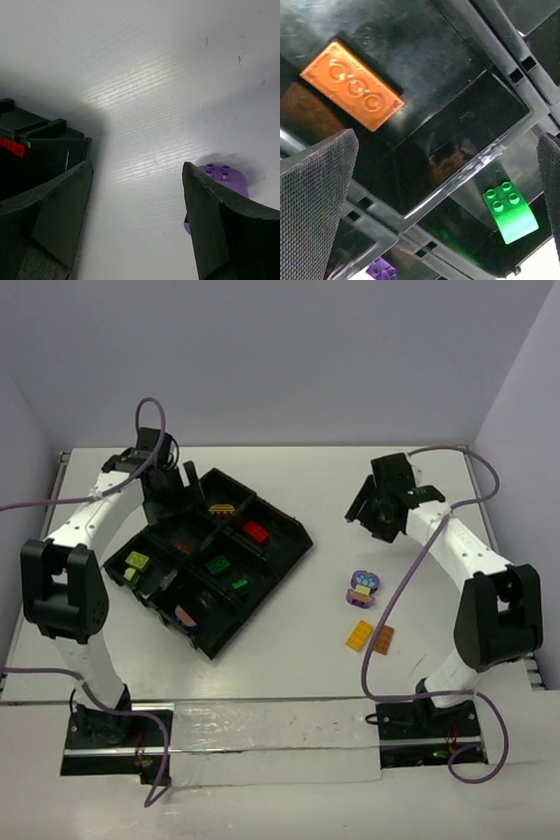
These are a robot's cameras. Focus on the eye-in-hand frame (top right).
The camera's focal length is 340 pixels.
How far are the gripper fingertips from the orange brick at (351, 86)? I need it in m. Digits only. 0.106
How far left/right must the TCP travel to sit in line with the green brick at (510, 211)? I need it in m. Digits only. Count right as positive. 0.050
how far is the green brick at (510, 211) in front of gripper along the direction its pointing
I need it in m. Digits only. 0.030
